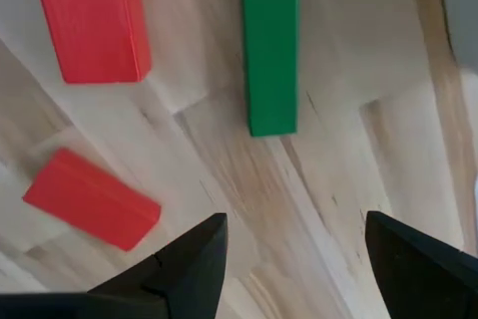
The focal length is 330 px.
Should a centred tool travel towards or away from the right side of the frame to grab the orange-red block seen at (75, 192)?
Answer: away from
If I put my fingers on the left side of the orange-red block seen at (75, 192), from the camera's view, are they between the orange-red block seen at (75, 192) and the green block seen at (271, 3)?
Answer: no
